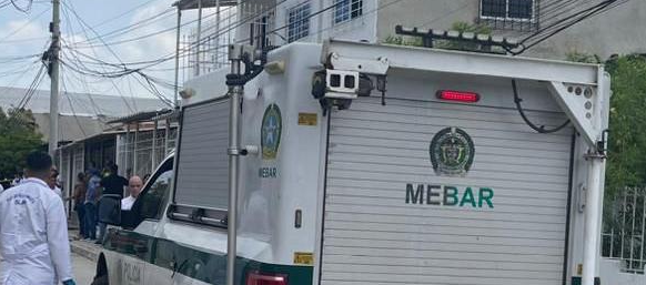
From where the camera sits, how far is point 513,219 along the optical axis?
6.07m

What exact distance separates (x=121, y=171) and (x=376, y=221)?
89.1ft

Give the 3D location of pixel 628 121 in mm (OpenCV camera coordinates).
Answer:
(2830, -195, 10251)

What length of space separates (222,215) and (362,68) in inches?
53.5

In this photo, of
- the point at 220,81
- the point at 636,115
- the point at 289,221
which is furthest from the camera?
the point at 636,115

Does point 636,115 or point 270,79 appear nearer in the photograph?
point 270,79

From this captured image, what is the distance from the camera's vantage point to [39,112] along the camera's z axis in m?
71.4

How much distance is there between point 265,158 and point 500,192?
51.7 inches

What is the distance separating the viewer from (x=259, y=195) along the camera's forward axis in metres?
5.82

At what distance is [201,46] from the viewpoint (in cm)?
2777

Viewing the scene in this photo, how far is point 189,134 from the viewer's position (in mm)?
7340

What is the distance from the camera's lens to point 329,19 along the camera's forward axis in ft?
78.3

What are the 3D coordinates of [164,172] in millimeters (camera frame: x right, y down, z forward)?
(-1160, 220, 7912)

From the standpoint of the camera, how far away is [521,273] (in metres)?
6.09

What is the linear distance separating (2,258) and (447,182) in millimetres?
3243

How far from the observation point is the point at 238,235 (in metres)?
5.99

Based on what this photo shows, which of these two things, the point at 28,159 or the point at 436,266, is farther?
the point at 28,159

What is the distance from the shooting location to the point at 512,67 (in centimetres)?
592

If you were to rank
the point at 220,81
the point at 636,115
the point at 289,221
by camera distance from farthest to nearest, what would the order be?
the point at 636,115
the point at 220,81
the point at 289,221

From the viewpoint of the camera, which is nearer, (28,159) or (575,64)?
(575,64)

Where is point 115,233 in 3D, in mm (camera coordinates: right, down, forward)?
(-1637, 720, 8514)

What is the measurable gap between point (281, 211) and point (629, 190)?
5.80 metres

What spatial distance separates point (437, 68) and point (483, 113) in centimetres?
44
